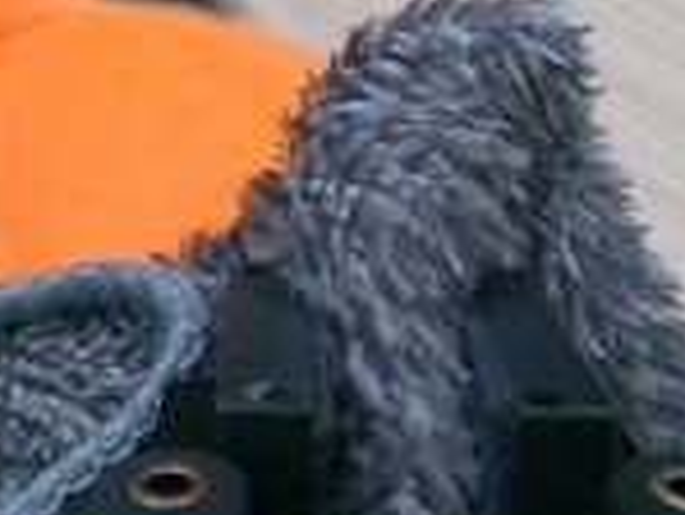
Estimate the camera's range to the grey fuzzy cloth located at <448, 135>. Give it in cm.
Approximately 9.0 centimetres.
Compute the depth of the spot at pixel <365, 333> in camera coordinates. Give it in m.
Approximately 0.084 metres.
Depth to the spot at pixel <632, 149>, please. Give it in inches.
Approximately 11.9 inches.
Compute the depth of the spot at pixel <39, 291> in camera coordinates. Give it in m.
Approximately 0.097 metres.
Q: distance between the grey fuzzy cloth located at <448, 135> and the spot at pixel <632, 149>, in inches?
Approximately 8.9 inches.
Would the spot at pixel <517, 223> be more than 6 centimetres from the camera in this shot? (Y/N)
Y.
